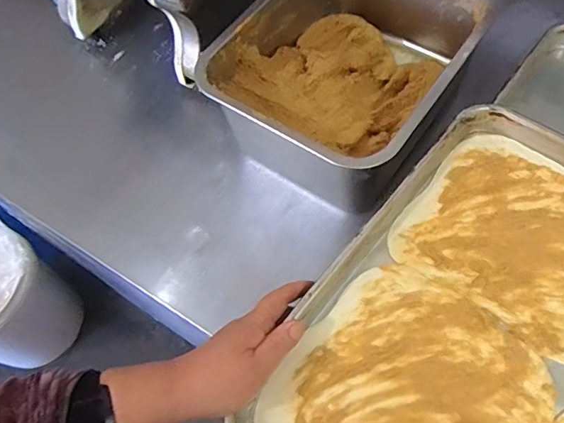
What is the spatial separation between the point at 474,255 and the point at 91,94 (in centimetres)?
123.3

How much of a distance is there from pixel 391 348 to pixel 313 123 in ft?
0.99

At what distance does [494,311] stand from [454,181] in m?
0.13

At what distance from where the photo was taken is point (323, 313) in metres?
0.43

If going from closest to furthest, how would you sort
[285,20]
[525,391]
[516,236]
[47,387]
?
[47,387] < [525,391] < [516,236] < [285,20]

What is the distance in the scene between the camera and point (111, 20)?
856 millimetres

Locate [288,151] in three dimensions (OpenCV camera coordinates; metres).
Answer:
(0.010, -0.083, 0.670)

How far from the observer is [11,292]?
1.08 m

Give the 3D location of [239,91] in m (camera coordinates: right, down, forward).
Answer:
(-0.053, -0.153, 0.622)

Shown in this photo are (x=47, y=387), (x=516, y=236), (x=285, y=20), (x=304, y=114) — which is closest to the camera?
(x=47, y=387)

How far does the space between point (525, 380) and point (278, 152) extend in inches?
16.19

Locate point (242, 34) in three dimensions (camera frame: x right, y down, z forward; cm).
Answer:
(-4.7, -22.0, 60.4)

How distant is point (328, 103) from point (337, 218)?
0.15m

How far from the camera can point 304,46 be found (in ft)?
2.32

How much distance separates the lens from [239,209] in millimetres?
645

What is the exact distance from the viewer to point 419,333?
1.344ft

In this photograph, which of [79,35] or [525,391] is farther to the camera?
[79,35]

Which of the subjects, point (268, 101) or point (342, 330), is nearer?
point (342, 330)

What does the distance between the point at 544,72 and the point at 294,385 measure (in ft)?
1.49

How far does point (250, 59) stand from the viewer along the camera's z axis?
2.061 feet

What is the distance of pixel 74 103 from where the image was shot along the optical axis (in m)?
1.39

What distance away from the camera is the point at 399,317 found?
416 mm

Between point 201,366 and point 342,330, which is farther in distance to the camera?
point 342,330
